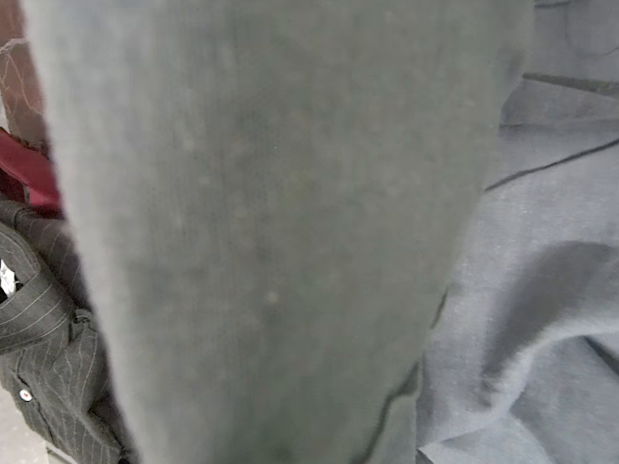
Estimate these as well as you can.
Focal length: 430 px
Between the spot at (566, 171) and the spot at (77, 380), the lens is nearest to the spot at (566, 171).
Between the spot at (566, 171) and the spot at (572, 187), the distance is 0.6 centimetres.
Seen from the camera, the spot at (84, 316) lies at a depth of 29.7 centimetres.
